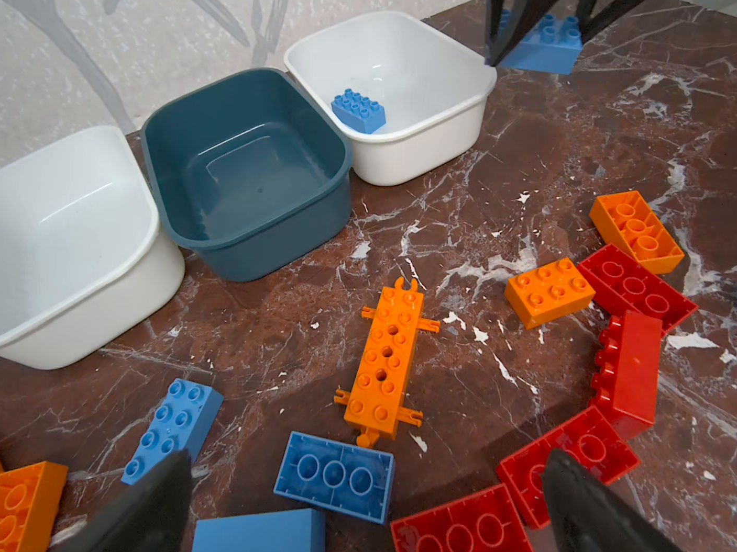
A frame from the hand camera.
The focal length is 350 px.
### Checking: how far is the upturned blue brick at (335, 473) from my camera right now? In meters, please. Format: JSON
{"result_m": 0.208}

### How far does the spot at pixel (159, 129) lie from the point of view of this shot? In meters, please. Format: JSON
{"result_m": 0.385}

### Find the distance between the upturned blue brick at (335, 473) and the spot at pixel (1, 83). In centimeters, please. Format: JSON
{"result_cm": 60.1}

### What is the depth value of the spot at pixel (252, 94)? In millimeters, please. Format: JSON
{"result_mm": 421}

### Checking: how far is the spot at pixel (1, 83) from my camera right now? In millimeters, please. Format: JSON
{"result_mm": 438}

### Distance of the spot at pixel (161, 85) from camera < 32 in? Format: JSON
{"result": true}

